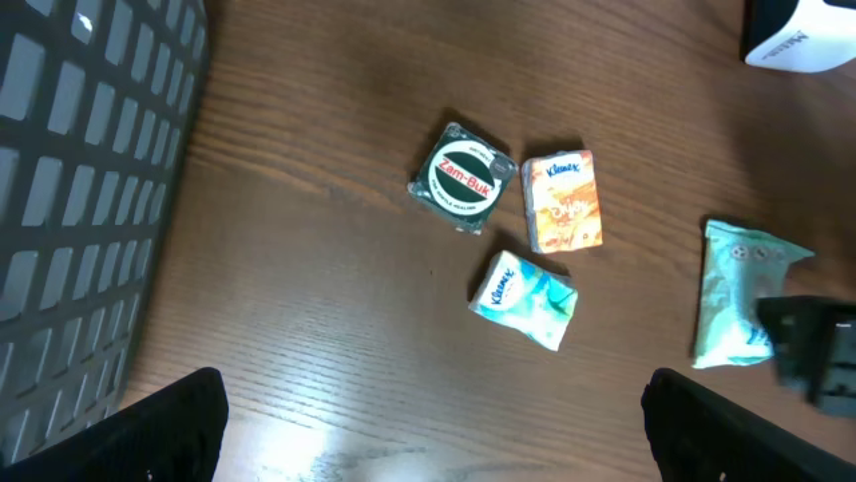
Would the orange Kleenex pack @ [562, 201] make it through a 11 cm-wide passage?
yes
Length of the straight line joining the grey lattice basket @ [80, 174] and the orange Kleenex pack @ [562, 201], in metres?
0.288 m
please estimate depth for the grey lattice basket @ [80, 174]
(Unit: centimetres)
18.1 cm
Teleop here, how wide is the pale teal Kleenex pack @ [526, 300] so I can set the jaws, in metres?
0.051 m
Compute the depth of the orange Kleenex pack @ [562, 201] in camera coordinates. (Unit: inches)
12.9 in
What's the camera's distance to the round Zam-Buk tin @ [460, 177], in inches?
12.7 in
